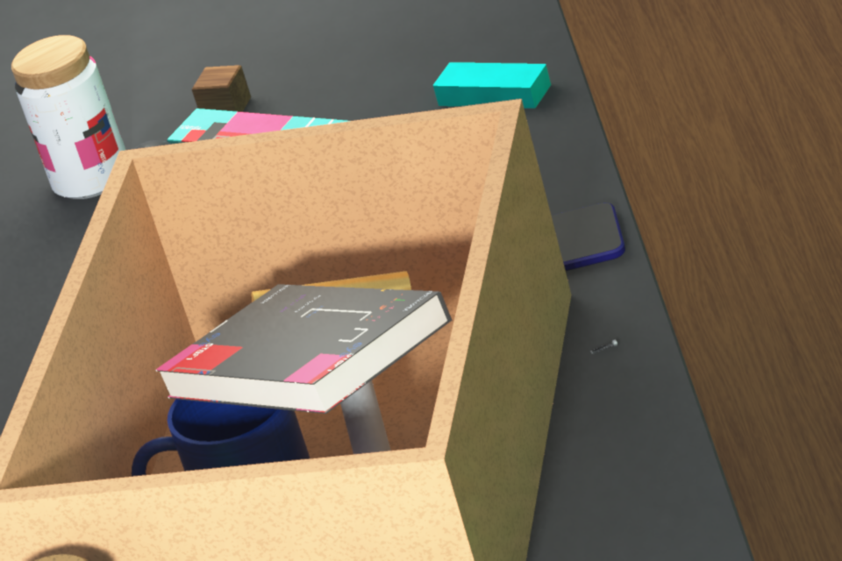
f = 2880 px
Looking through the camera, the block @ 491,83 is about 234 cm away.
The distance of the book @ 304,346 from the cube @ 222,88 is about 61 cm.
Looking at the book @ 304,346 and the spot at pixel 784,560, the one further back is the spot at pixel 784,560.
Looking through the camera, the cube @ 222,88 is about 242 cm away.
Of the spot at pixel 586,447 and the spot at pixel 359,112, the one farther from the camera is the spot at pixel 359,112.
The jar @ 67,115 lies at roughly 234 cm from the camera.
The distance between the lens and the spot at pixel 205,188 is 208 cm.
